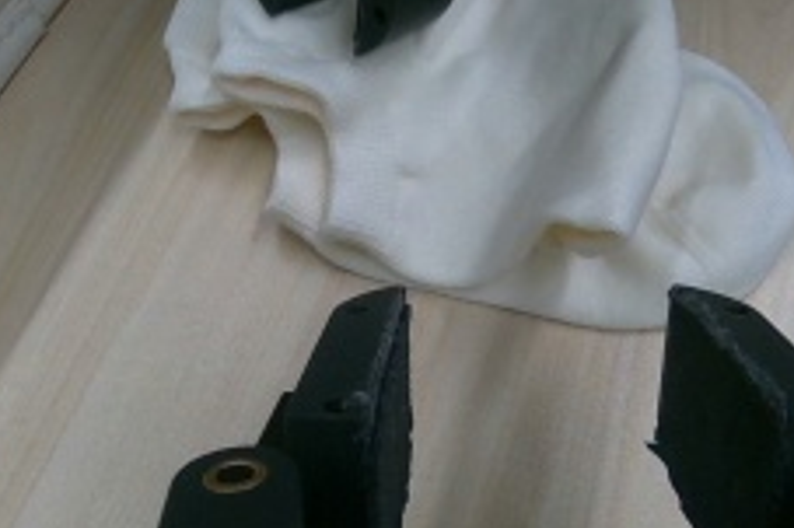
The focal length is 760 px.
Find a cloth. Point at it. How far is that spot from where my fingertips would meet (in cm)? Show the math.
Where the fingertips would meet: at (537, 347), depth ~ 11.4 cm
Cloth: at (536, 166), depth ~ 16.8 cm
Ahead = object depth - fingertip depth = 16.8 - 11.4 = 5.4 cm
Right of the fingertips ~ 0.5 cm
Down from the fingertips ~ -3.7 cm
Distance = sqrt(ahead**2 + right**2 + down**2) = sqrt(5.4**2 + 0.5**2 + (-3.7)**2) = 6.6 cm
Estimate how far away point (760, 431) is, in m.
0.076
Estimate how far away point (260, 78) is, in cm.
16.2
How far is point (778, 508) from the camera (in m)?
0.073
